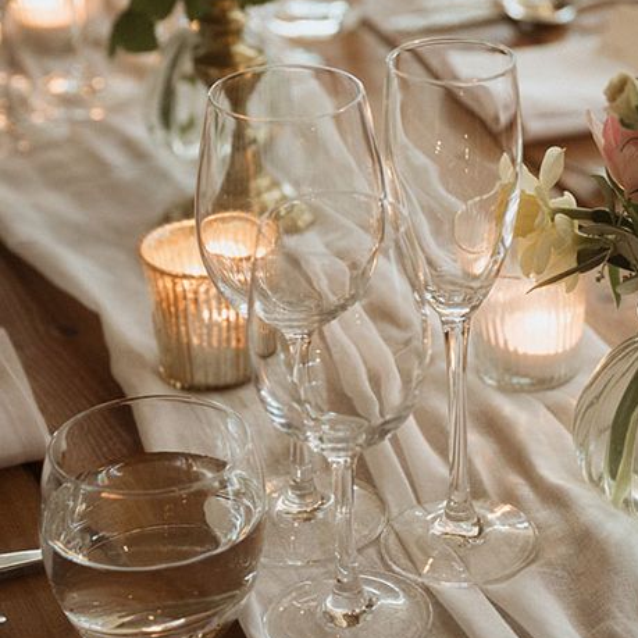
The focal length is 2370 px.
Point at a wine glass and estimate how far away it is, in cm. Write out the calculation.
Location: (457, 273)
Edge pixels: (453, 39), (462, 581)
Size in the image = √((462 - 453)² + (581 - 39)²) = 542 px
Real size ≈ 22.0 cm
Depth = focal length · real size / size in the image = 2370 · 22.0 / 542 = 96.2 cm
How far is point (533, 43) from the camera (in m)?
1.502
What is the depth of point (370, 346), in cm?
93.6
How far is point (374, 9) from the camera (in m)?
1.561
